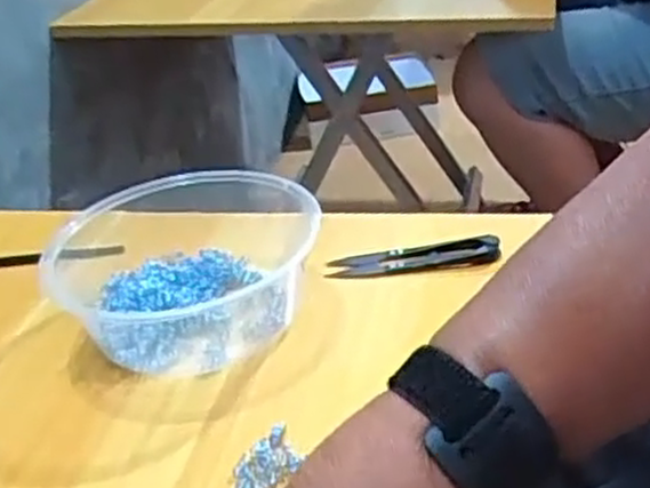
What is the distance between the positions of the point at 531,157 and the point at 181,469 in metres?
0.765

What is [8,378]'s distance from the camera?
1.565ft

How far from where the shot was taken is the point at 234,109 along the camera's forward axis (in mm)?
1662

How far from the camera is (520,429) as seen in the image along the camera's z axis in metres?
0.279

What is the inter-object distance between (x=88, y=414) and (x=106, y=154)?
79.0 centimetres

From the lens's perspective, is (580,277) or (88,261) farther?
(88,261)

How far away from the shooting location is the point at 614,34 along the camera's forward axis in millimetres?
1016

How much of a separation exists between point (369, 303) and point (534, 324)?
0.228m

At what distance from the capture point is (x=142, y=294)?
504 mm

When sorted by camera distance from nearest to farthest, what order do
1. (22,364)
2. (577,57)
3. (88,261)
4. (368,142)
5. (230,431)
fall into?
(230,431) → (22,364) → (88,261) → (577,57) → (368,142)

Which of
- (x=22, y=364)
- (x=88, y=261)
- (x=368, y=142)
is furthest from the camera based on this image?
(x=368, y=142)

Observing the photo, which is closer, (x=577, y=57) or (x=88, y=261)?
(x=88, y=261)

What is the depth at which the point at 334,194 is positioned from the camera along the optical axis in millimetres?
1638

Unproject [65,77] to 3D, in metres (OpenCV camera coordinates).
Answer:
(-0.316, -0.207, 1.112)

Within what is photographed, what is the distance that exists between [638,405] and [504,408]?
0.055 metres

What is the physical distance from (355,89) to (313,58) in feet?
0.402

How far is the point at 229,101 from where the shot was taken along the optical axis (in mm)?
1626

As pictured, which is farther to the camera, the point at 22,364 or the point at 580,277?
the point at 22,364

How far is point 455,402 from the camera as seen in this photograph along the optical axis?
279 mm

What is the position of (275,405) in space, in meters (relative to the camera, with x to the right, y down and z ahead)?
(-0.023, 0.078, 0.436)

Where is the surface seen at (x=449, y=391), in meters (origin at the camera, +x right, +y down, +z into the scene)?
(0.041, 0.048, 0.283)

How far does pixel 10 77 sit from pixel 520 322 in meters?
0.867

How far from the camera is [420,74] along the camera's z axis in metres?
2.031
